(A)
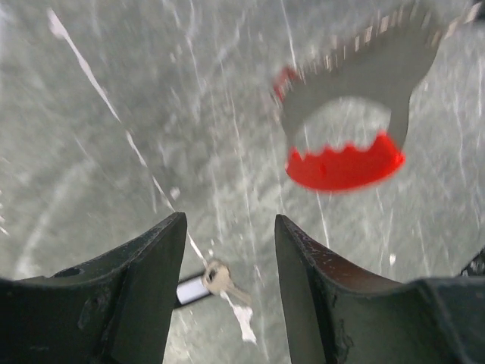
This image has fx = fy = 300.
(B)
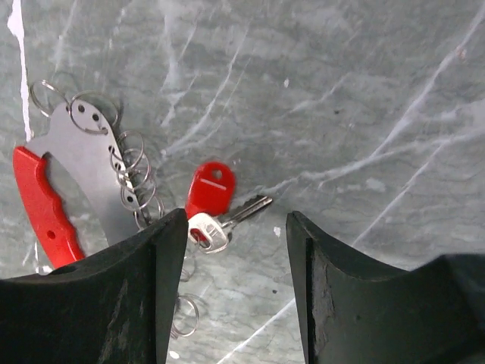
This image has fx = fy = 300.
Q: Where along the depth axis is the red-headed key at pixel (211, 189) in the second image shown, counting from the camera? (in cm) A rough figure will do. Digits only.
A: 16
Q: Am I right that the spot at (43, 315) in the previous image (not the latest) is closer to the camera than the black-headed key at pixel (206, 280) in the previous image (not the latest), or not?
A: Yes.
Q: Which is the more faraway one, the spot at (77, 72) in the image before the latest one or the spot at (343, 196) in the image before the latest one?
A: spot at (343, 196) in the image before the latest one
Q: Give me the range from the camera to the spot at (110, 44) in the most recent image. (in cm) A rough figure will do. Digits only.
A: 15
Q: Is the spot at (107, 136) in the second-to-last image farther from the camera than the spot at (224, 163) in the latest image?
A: Yes.
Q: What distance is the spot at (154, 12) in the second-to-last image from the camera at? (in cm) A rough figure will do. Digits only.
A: 26
